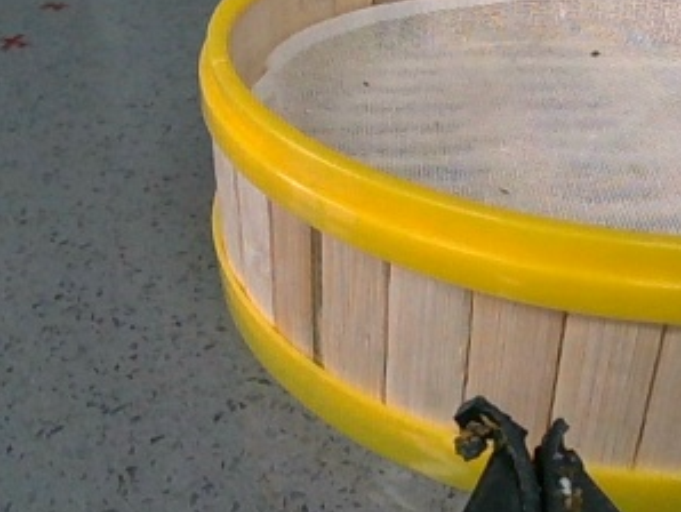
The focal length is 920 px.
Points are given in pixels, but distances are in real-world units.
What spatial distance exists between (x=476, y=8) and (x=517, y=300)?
201mm

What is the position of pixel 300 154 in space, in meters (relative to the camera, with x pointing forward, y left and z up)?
(0.180, 0.007, 0.020)

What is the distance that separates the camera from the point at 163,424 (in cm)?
21.0

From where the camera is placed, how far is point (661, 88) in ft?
0.986

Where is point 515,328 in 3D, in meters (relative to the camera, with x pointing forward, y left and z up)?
(0.164, -0.032, -0.013)

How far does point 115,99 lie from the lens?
359 millimetres

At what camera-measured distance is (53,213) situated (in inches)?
11.35

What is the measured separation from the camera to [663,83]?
0.302m

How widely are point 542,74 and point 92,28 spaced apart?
0.713ft

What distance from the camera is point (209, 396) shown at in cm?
21.7

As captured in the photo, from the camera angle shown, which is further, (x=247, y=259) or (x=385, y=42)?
(x=385, y=42)

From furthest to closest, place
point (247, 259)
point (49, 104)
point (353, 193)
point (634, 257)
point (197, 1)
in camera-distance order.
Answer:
point (197, 1) → point (49, 104) → point (247, 259) → point (353, 193) → point (634, 257)

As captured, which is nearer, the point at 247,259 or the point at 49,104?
the point at 247,259

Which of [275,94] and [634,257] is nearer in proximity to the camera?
[634,257]

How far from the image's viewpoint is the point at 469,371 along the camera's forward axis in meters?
0.174

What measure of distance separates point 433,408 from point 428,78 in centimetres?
15.2

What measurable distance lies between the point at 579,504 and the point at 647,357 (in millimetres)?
83

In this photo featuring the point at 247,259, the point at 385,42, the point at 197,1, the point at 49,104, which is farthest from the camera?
the point at 197,1

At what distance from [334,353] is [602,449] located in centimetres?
5.9

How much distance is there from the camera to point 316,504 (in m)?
0.190

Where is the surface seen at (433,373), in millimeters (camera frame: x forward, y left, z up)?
(180, -19, -23)

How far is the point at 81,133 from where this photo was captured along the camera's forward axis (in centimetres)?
33.4

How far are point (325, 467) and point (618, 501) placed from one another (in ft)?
0.205
